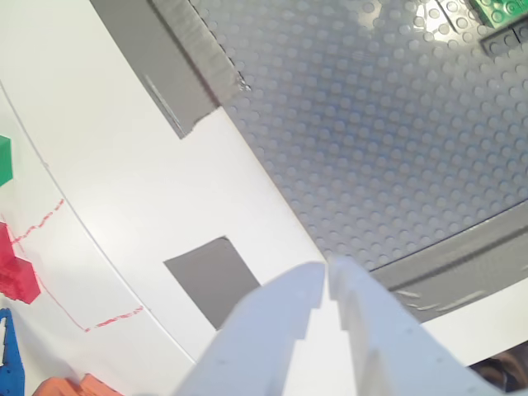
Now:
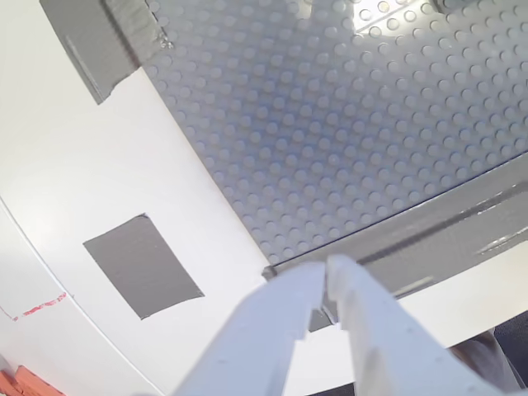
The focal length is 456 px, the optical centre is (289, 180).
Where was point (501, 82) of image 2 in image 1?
out of view
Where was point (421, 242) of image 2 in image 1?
[473, 260]
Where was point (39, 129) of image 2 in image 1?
[119, 158]
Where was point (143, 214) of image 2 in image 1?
[224, 237]
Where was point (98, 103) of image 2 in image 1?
[180, 138]
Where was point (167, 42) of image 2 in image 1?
[244, 85]
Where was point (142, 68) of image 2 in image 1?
[222, 108]
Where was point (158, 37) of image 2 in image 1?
[236, 81]
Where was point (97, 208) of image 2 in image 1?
[179, 231]
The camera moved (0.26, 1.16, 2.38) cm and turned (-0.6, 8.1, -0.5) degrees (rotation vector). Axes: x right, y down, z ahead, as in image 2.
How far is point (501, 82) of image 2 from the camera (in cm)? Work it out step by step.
In image 1: out of view, so can't triangulate
Estimated depth ≈ 17.0 cm
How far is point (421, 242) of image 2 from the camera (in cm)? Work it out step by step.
In image 1: (473, 260)
Lens distortion: too large to triangulate
Estimated depth ≈ 20.7 cm
